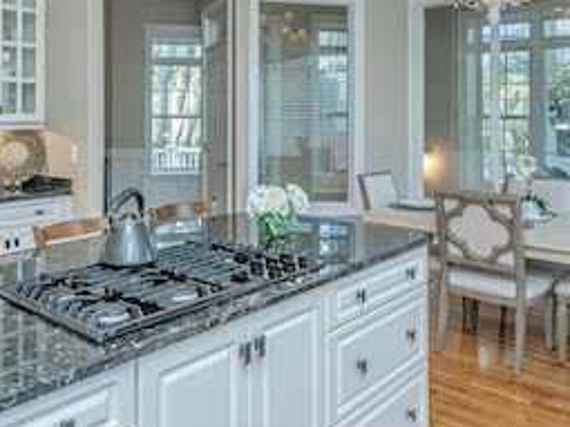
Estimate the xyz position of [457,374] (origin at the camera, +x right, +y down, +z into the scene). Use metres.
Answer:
(0.88, 0.82, 3.60)

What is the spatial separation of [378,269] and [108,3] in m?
5.35

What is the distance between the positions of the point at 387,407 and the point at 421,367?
318 mm

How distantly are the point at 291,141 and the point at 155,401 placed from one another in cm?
392

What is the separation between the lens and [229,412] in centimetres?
168

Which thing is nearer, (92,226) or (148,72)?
(92,226)

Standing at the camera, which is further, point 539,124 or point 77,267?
point 539,124

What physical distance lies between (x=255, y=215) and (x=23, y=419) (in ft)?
3.86

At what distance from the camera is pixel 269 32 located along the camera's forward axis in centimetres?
492

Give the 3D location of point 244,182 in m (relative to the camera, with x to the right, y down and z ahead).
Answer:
(-0.36, -0.28, 4.95)

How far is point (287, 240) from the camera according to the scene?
228 centimetres

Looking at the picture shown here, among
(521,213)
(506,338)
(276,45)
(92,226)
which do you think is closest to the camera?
(92,226)

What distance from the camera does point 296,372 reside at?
76.0 inches

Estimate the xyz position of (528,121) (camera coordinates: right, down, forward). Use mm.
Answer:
(1917, -787, 5168)

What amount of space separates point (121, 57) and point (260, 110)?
2.40m

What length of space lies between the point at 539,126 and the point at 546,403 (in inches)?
99.5

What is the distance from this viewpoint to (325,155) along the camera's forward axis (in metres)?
5.34

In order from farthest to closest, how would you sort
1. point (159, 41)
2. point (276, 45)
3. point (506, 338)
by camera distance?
point (159, 41)
point (276, 45)
point (506, 338)

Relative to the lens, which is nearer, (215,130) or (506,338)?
(506,338)

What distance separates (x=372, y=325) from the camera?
2.30 meters

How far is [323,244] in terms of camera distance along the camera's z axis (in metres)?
2.36

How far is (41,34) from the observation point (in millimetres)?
3702

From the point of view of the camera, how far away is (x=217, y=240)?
2308mm
